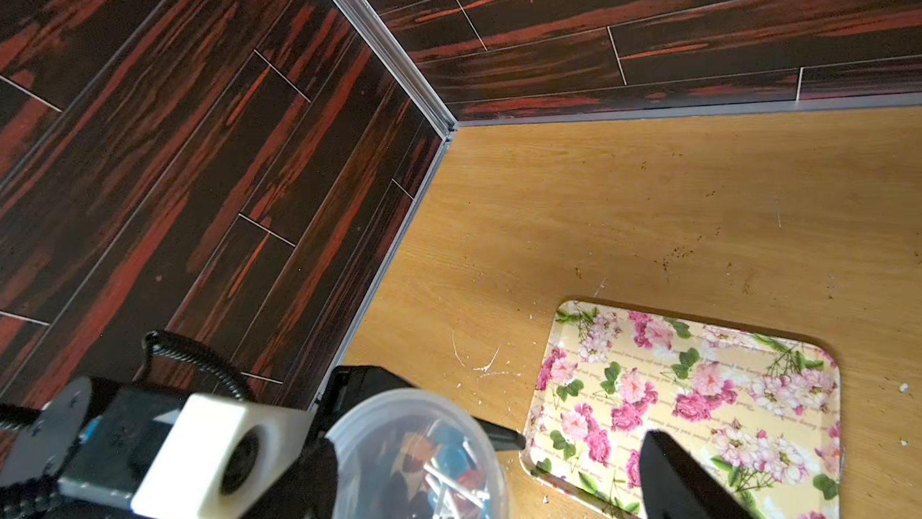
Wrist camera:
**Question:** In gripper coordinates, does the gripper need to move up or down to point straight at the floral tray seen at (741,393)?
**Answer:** For pointing at the floral tray seen at (741,393), the required vertical shift in the gripper's own frame is down.

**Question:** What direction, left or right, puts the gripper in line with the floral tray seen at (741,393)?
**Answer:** Aligning the TCP with the floral tray seen at (741,393) requires a shift to the right.

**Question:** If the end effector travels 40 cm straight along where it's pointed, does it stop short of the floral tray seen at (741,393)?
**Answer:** No

